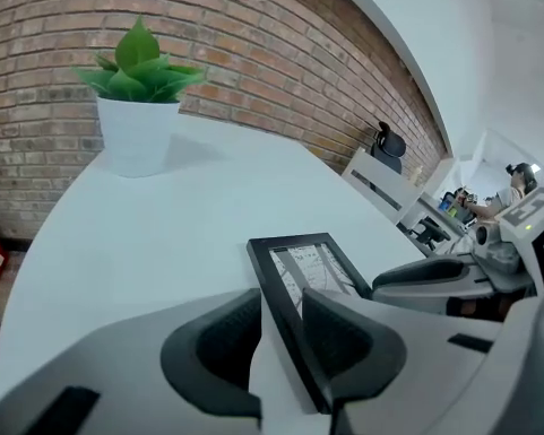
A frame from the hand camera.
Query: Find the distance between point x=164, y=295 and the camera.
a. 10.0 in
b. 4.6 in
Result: b.
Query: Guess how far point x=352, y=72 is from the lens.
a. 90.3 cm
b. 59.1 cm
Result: b.
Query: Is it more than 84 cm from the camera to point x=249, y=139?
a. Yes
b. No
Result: b.
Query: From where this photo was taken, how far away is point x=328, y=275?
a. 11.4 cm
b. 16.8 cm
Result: b.
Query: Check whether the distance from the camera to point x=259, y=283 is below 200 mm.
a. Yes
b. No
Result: a.
